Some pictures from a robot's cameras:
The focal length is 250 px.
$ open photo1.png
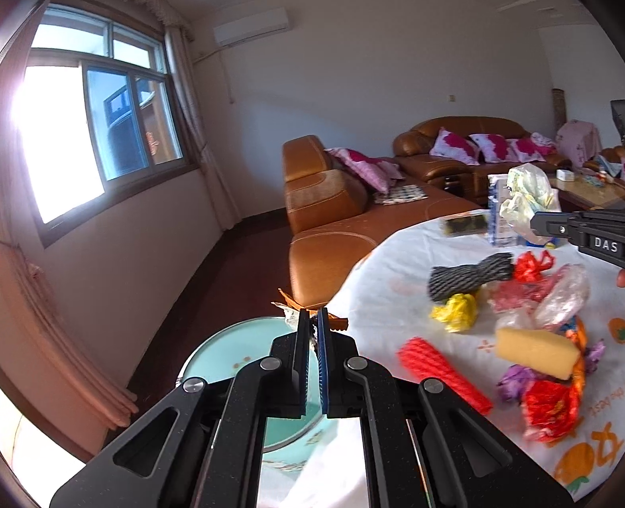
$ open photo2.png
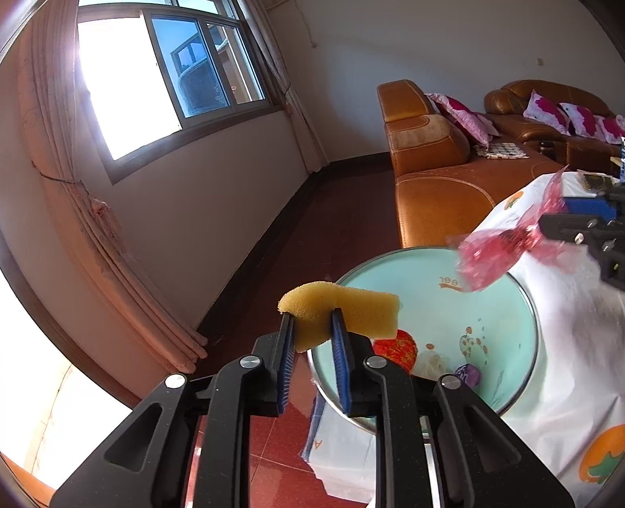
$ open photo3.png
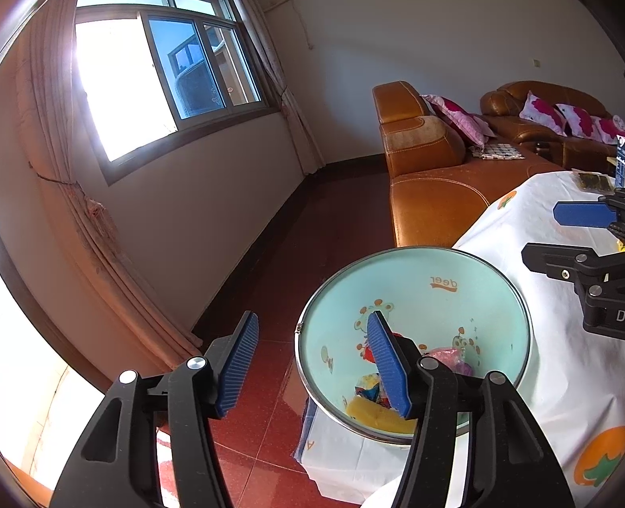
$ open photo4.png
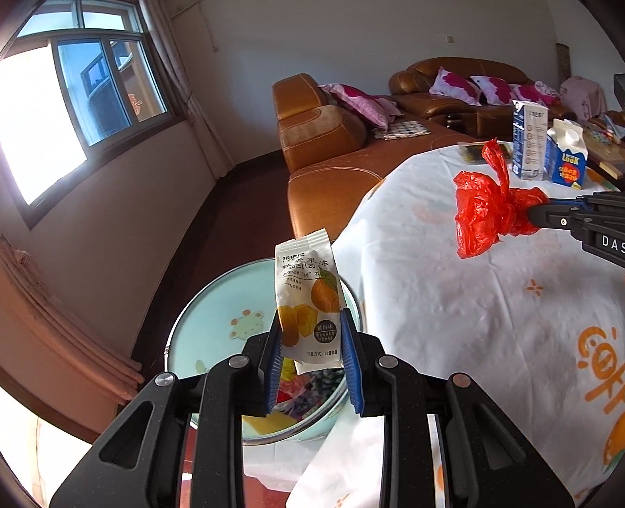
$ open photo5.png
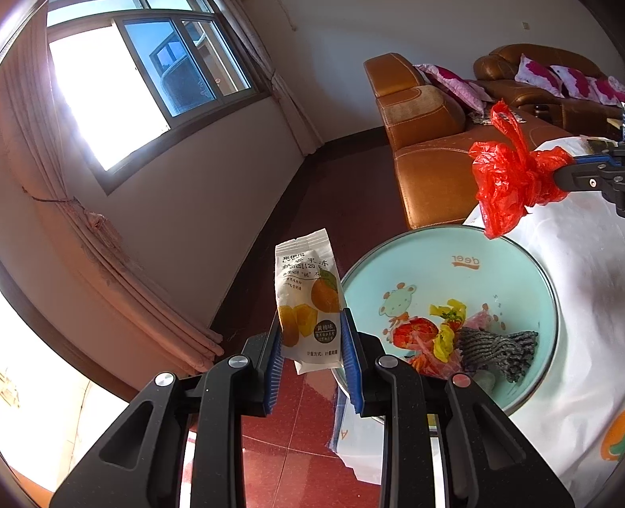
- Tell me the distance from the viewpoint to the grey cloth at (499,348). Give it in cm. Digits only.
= 16
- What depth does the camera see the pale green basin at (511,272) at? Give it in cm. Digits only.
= 20
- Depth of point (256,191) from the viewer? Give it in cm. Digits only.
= 161
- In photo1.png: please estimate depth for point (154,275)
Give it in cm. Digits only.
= 132
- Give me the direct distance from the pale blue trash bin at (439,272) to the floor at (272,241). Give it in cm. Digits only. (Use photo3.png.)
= 157
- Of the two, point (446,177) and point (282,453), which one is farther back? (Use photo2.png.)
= point (446,177)
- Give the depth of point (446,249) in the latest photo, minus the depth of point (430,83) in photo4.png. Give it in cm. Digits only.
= -148
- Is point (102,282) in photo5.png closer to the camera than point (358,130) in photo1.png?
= Yes.
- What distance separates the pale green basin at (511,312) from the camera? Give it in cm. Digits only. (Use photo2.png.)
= 18
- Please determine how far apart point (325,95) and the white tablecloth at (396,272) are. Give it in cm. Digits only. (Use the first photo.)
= 257
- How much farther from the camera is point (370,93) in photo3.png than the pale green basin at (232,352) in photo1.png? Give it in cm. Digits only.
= 171
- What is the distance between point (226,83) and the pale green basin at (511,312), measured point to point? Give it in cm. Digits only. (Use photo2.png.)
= 199
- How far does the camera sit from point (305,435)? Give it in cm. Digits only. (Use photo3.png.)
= 32
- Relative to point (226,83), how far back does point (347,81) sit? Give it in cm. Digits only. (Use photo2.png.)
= 64
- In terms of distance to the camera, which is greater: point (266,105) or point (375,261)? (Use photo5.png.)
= point (266,105)
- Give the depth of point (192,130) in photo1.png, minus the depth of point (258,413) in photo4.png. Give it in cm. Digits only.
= 193
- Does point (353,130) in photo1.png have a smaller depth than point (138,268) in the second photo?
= No.
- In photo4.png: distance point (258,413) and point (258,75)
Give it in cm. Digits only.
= 272
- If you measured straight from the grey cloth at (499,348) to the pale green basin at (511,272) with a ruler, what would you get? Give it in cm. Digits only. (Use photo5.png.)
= 9
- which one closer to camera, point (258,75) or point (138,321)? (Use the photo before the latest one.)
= point (138,321)
